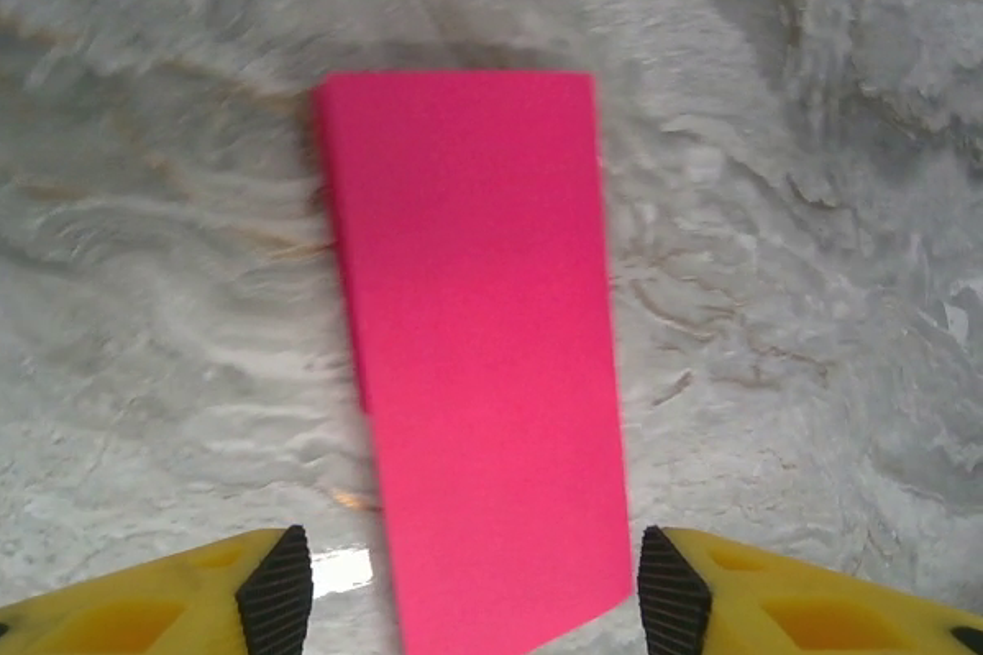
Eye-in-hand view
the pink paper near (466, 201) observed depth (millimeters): 191
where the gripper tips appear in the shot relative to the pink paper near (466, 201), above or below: below
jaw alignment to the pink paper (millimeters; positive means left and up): (2, 21)
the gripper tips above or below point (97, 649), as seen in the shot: above
